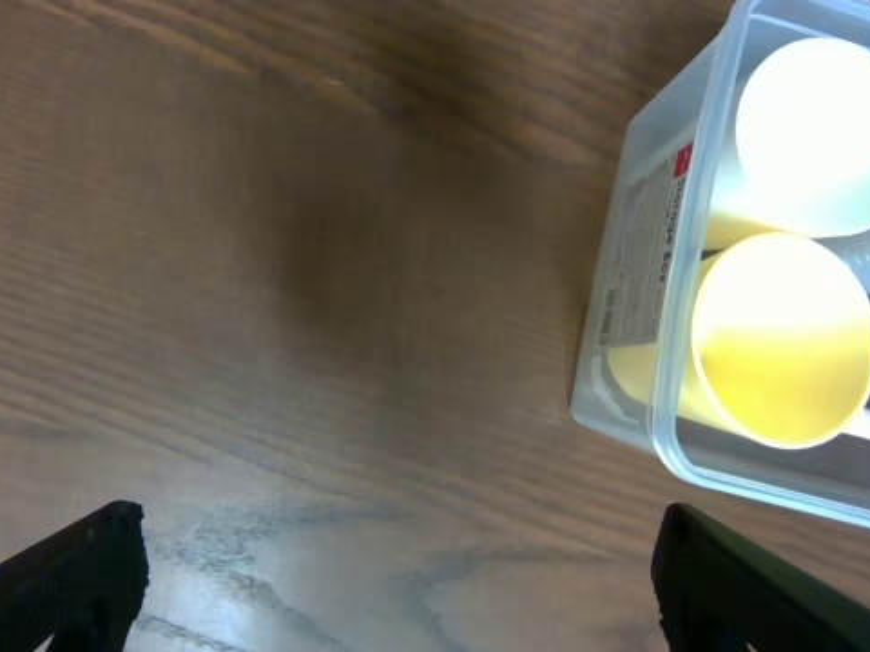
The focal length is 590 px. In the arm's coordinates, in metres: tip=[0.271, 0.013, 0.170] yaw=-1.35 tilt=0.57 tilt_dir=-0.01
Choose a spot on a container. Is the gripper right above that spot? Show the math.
Container: pixel (861, 482)
Where the gripper would land: (333, 434)
Error right in the picture ≈ 0.278 m
Error up in the picture ≈ -0.027 m
Picture right, in the arm's axes = (cos(yaw), sin(yaw)) = (cos(-1.35), sin(-1.35)) = (0.219, -0.976)
Picture up, in the arm's axes = (-sin(yaw), cos(yaw)) = (0.976, 0.219)
Move = error right × picture right + error up × picture up = 0.278 × (0.219, -0.976) + (-0.027) × (0.976, 0.219) = (0.035, -0.277) m
Target = tip + move = (0.271, 0.013) + (0.035, -0.277) = (0.306, -0.264) m
Length of the move = √(0.035² + (-0.277)²) = 0.279 m
Lined up (within 0.02 m)? 0.279 ≥ 0.02, so no
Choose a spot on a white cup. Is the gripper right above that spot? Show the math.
White cup: pixel (820, 151)
Where the gripper would land: (333, 434)
Error right in the picture ≈ 0.177 m
Error up in the picture ≈ 0.112 m
Picture right, in the arm's axes = (cos(yaw), sin(yaw)) = (cos(-1.35), sin(-1.35)) = (0.219, -0.976)
Picture up, in the arm's axes = (-sin(yaw), cos(yaw)) = (0.976, 0.219)
Move = error right × picture right + error up × picture up = 0.177 × (0.219, -0.976) + 0.112 × (0.976, 0.219) = (0.148, -0.148) m
Target = tip + move = (0.271, 0.013) + (0.148, -0.148) = (0.419, -0.135) m
Length of the move = √(0.148² + (-0.148)²) = 0.209 m
Lined up (within 0.02 m)? 0.209 ≥ 0.02, so no
